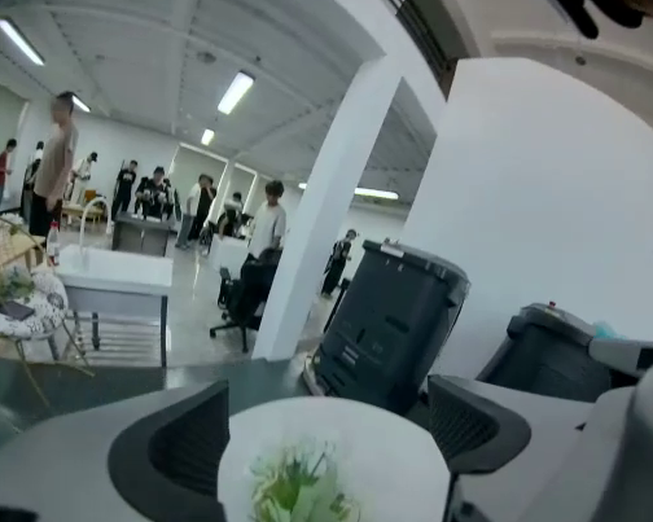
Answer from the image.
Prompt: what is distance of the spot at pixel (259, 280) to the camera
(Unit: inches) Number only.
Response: 56.5

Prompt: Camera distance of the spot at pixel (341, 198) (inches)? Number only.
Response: 46.3

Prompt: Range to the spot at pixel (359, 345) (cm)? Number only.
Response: 93.4

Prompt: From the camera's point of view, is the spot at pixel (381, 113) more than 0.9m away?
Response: yep

